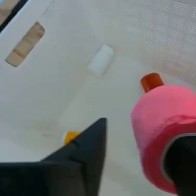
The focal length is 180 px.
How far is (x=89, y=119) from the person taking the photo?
402mm

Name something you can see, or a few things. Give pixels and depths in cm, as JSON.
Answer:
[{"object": "pink roll", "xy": [181, 130], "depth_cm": 7.9}]

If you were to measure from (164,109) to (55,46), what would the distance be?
0.973ft

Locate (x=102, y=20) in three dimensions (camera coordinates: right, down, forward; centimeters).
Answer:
(0.9, -15.8, 36.1)

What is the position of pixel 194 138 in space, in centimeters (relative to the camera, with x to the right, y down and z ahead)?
(4.4, 1.8, 7.4)

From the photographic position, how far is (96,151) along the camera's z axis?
0.242 feet

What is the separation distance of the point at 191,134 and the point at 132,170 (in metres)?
0.289

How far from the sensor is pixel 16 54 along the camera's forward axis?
300 millimetres

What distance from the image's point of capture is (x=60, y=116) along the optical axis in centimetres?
42.2

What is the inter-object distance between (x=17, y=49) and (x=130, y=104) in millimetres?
233

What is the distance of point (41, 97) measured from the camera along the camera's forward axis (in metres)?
0.363

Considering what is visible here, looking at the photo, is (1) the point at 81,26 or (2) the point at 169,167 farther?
(1) the point at 81,26

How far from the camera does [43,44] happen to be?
0.323 m

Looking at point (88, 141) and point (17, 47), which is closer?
point (88, 141)

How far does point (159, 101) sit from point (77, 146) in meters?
0.051

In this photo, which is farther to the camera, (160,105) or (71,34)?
(71,34)

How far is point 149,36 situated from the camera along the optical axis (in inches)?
12.31

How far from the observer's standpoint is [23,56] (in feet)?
1.015
